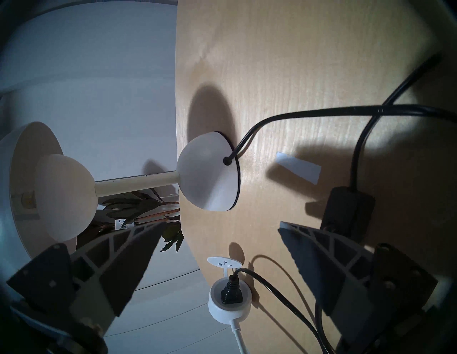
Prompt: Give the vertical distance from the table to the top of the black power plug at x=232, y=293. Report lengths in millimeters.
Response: 43 mm.

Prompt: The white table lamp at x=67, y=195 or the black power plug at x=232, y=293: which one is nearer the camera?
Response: The white table lamp.

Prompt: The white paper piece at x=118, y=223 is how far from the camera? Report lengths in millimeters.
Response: 1135 mm.

